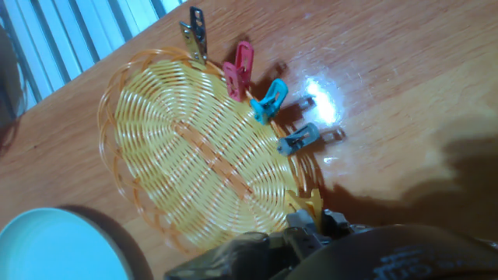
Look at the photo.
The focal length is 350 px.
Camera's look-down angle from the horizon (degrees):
70°
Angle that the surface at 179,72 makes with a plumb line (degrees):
46°
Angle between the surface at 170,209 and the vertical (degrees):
43°
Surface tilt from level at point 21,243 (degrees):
37°
